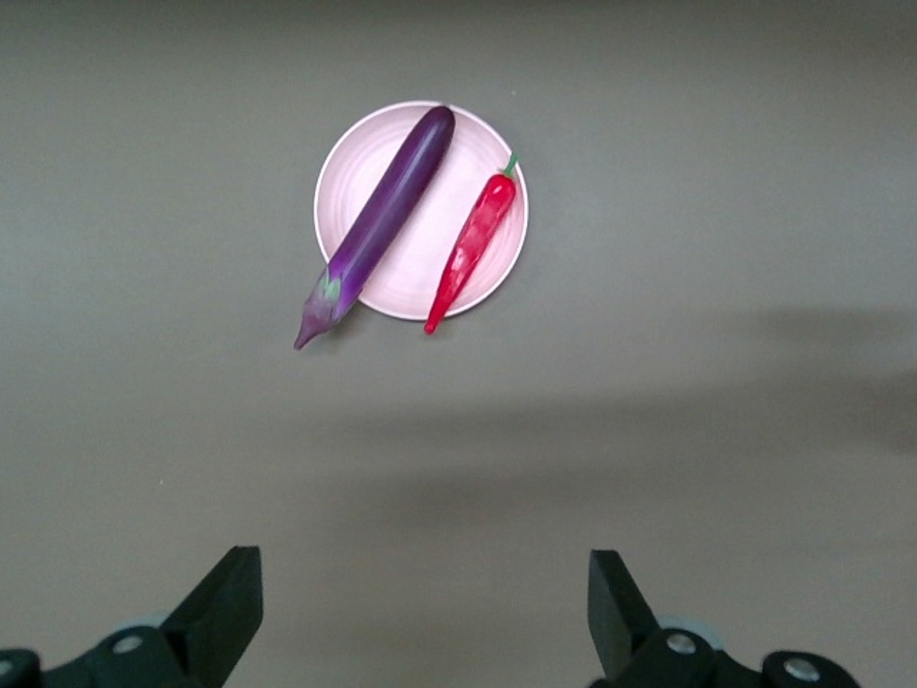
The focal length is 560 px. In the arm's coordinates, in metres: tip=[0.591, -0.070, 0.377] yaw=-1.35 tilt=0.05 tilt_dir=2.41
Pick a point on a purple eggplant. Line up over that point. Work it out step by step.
Purple eggplant: pixel (409, 175)
Spot straight below the gripper: (467, 368)
Offset right in the image ≈ -0.047 m
Offset up in the image ≈ 0.180 m
Image right, in the arm's axes = (cos(yaw), sin(yaw)) = (cos(-1.35), sin(-1.35)) = (0.219, -0.976)
Image up, in the arm's axes = (-sin(yaw), cos(yaw)) = (0.976, 0.219)
Move = offset right × image right + offset up × image up = -0.047 × (0.219, -0.976) + 0.180 × (0.976, 0.219) = (0.165, 0.085) m
Target = tip + move = (0.591, -0.070) + (0.165, 0.085) = (0.756, 0.015) m
Distance to move = √(0.165² + 0.085²) = 0.186 m
Already lined up (within 0.02 m)? 0.186 ≥ 0.02, so no
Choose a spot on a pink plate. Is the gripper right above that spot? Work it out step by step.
Pink plate: pixel (403, 285)
Spot straight below the gripper: (467, 368)
Offset right in the image ≈ -0.060 m
Offset up in the image ≈ 0.082 m
Image right, in the arm's axes = (cos(yaw), sin(yaw)) = (cos(-1.35), sin(-1.35)) = (0.219, -0.976)
Image up, in the arm's axes = (-sin(yaw), cos(yaw)) = (0.976, 0.219)
Move = offset right × image right + offset up × image up = -0.060 × (0.219, -0.976) + 0.082 × (0.976, 0.219) = (0.067, 0.077) m
Target = tip + move = (0.591, -0.070) + (0.067, 0.077) = (0.658, 0.007) m
Distance to move = √(0.067² + 0.077²) = 0.102 m
Lined up (within 0.02 m)? 0.102 ≥ 0.02, so no
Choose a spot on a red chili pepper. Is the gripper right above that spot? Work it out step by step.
Red chili pepper: pixel (495, 201)
Spot straight below the gripper: (467, 368)
Offset right in the image ≈ 0.029 m
Offset up in the image ≈ 0.156 m
Image right, in the arm's axes = (cos(yaw), sin(yaw)) = (cos(-1.35), sin(-1.35)) = (0.219, -0.976)
Image up, in the arm's axes = (-sin(yaw), cos(yaw)) = (0.976, 0.219)
Move = offset right × image right + offset up × image up = 0.029 × (0.219, -0.976) + 0.156 × (0.976, 0.219) = (0.159, 0.006) m
Target = tip + move = (0.591, -0.070) + (0.159, 0.006) = (0.750, -0.064) m
Distance to move = √(0.159² + 0.006²) = 0.159 m
Lined up (within 0.02 m)? 0.159 ≥ 0.02, so no
